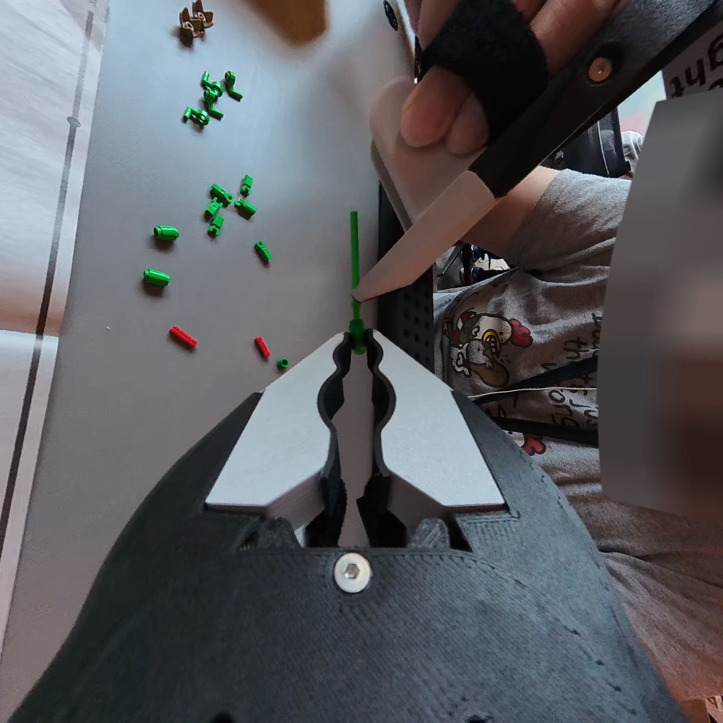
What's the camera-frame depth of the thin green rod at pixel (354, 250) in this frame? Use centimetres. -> 15.2 cm
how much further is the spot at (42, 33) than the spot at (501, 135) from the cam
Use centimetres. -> 5.2 cm
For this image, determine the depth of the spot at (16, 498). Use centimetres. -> 12.6 cm
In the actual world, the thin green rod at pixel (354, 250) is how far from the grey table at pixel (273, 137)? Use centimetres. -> 17.9 cm
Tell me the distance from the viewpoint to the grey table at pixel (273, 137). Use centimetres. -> 25.2 cm
